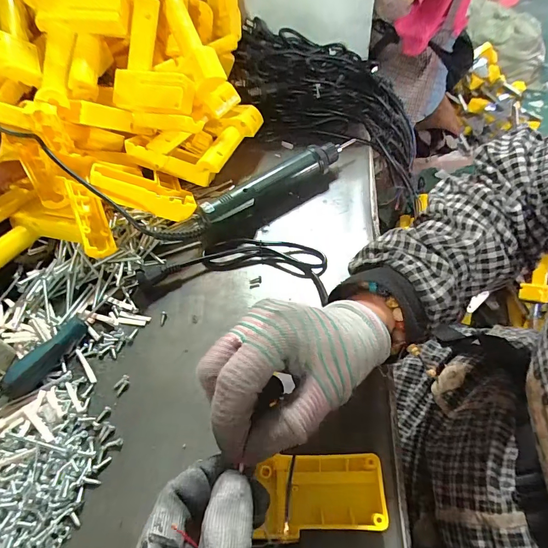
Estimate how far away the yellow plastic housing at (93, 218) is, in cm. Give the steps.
Endpoints: (72, 180), (98, 259)
True size ~ 9.2 cm
Size in pixels = sqrt((98 - 72)**2 + (259 - 180)**2) = 83 px
Focal length ~ 360 px
Distance = focal length * true size / size in pixels = 360 * 9.2 / 83 = 39.9 cm
